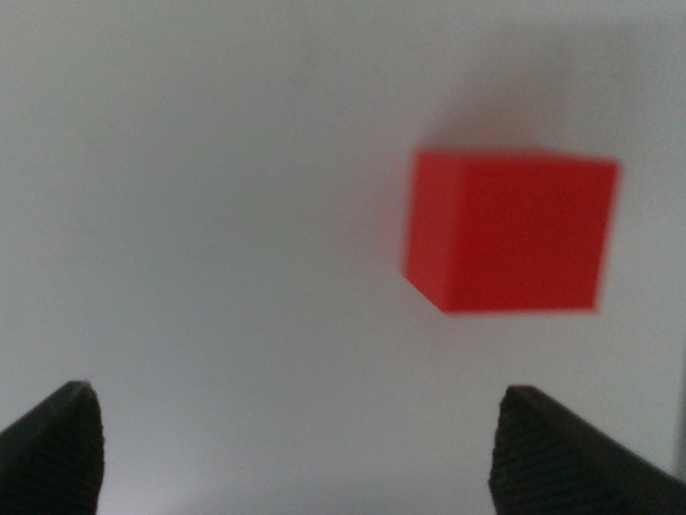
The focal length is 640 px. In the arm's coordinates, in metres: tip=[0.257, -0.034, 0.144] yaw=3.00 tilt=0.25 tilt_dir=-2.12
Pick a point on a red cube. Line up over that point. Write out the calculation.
Red cube: pixel (512, 232)
Spot straight below the gripper: (246, 306)
Error right in the image: about 0.077 m
Error up in the image: about 0.031 m
Image right, in the arm's axes = (cos(yaw), sin(yaw)) = (cos(3.00), sin(3.00)) = (-0.990, 0.141)
Image up, in the arm's axes = (-sin(yaw), cos(yaw)) = (-0.141, -0.990)
Move = error right * image right + error up * image up = 0.077 * (-0.990, 0.141) + 0.031 * (-0.141, -0.990) = (-0.081, -0.020) m
New position = tip + move = (0.257, -0.034) + (-0.081, -0.020) = (0.176, -0.054) m
Distance to move = sqrt((-0.081)^2 + (-0.020)^2) = 0.083 m
Lined up to begin with (within 0.02 m)? 0.083 >= 0.02, so no
